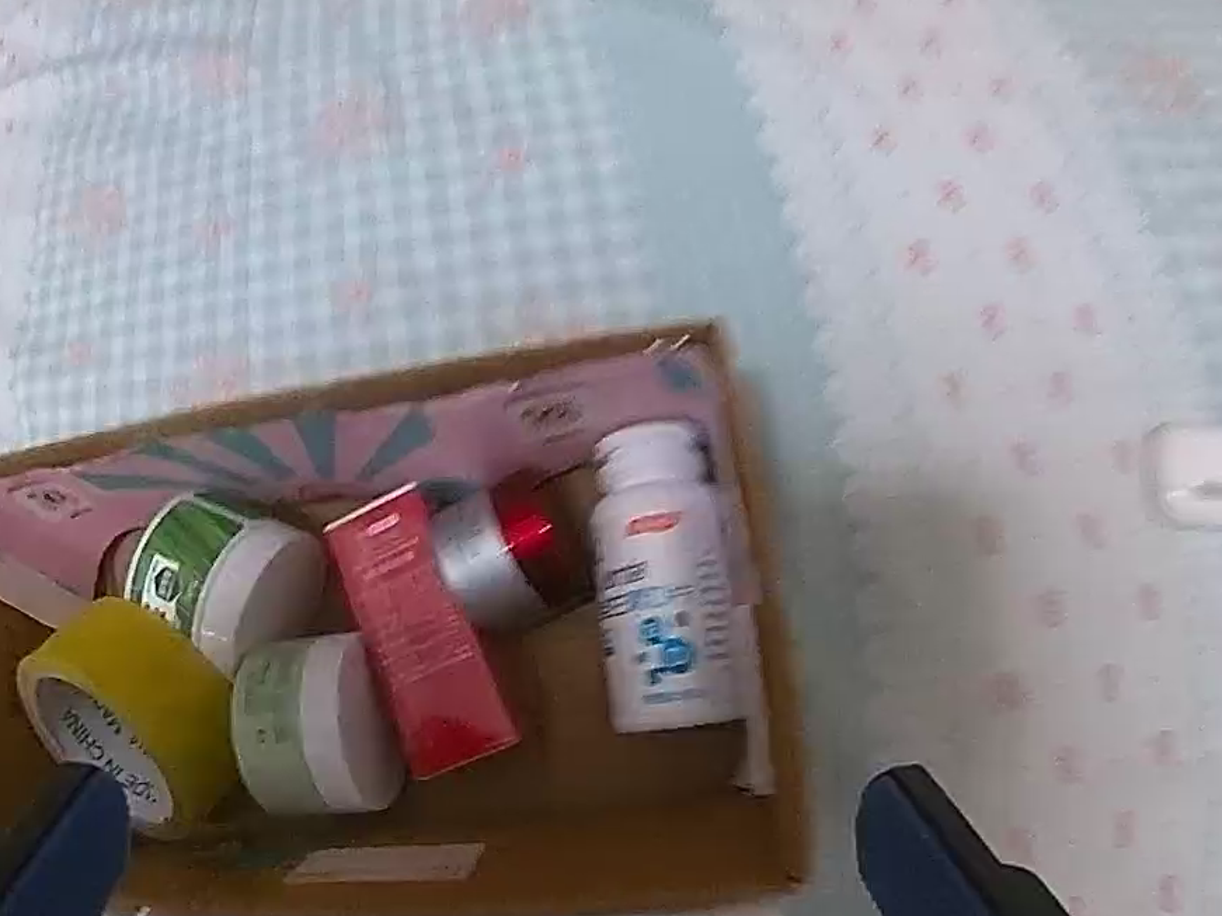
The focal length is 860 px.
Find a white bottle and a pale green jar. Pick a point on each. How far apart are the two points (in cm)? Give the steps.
White bottle: pixel (660, 575), depth ≈ 28.5 cm
Pale green jar: pixel (310, 720), depth ≈ 29.0 cm
Gap in the image plane ≈ 12.9 cm
Depth gap = 29.0 - 28.5 = 0.5 cm
Straight-line distance = sqrt(gap in the image plane^2 + depth gap^2) = sqrt(12.9^2 + 0.5^2) = 12.9 cm
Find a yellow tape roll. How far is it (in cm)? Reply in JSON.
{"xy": [128, 709], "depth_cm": 28.8}
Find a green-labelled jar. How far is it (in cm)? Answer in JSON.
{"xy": [219, 575], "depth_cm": 31.0}
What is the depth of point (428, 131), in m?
0.401
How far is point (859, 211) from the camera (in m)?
0.332
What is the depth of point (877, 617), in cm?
30.4
